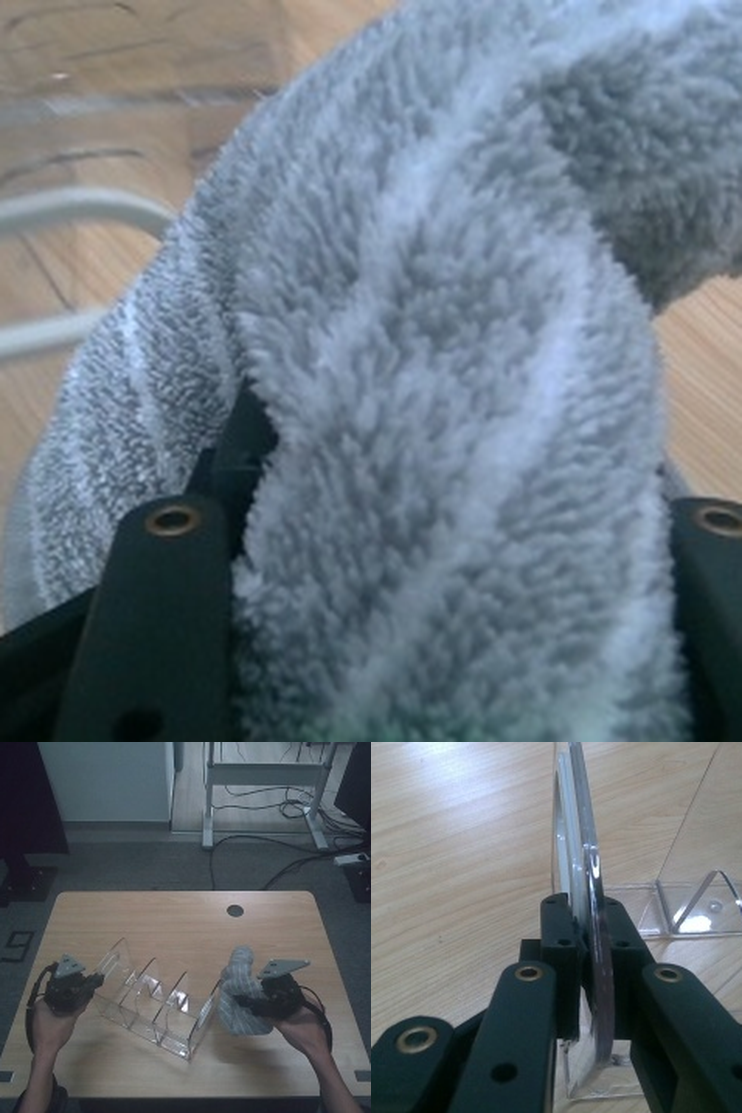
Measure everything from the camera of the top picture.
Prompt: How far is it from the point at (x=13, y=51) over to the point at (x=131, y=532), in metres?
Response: Around 0.379 metres

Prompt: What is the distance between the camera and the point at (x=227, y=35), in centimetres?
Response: Around 35.2 centimetres

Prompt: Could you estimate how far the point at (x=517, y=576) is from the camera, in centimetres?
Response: Around 6.2 centimetres

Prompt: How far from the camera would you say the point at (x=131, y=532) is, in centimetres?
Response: Around 7.2 centimetres

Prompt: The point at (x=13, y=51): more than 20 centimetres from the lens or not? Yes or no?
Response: Yes

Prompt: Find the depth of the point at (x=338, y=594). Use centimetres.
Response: Around 6.5 centimetres

